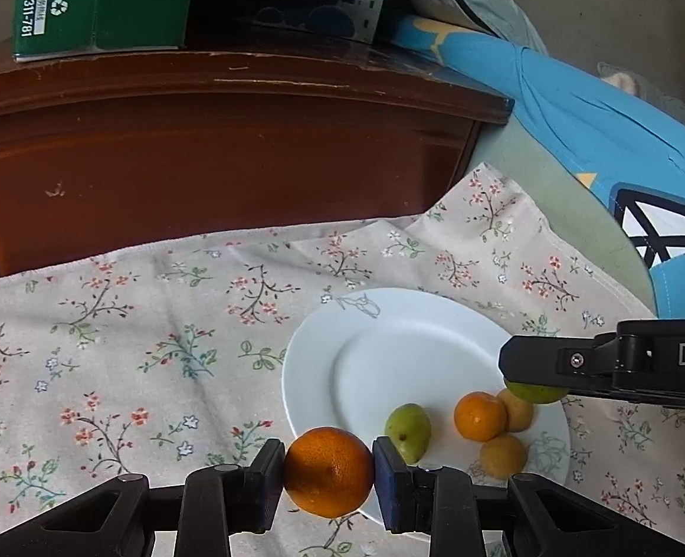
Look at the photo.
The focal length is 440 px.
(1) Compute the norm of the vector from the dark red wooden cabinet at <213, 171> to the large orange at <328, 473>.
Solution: 264 millimeters
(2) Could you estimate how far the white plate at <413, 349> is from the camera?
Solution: 318 millimeters
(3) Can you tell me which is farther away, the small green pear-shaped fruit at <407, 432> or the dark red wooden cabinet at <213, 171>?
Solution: the dark red wooden cabinet
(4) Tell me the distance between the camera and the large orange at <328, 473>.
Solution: 128 millimeters
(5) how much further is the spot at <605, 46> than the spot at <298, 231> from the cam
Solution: 465 millimeters
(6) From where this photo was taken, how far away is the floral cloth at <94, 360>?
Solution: 246 millimeters
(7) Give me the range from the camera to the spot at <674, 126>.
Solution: 266 millimeters
